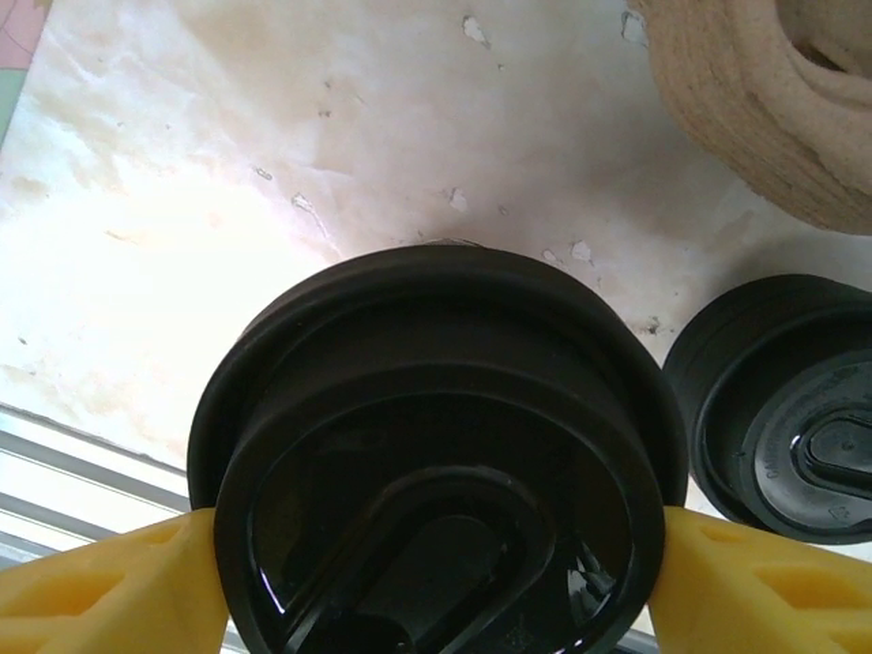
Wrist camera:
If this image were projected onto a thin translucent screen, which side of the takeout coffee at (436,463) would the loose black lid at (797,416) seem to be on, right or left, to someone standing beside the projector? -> right
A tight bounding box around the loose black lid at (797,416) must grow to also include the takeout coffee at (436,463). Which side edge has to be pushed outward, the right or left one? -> left
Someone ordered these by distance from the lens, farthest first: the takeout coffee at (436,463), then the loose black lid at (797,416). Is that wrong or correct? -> wrong
